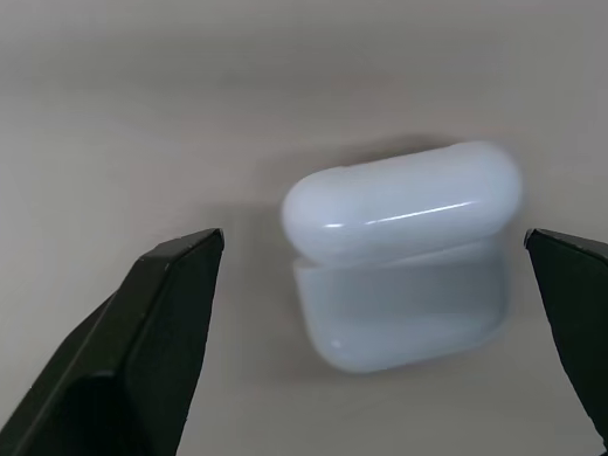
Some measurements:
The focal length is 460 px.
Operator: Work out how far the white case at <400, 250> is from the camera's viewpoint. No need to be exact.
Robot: About 10 centimeters.
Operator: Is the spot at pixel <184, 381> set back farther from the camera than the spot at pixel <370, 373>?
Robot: No.
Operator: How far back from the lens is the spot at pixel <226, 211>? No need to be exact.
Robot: About 11 centimeters.
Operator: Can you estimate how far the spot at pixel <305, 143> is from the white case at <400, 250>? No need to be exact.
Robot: About 3 centimeters.
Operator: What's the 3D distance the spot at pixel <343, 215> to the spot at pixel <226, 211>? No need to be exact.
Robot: About 3 centimeters.
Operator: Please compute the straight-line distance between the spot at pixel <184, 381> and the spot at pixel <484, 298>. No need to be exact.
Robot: About 7 centimeters.
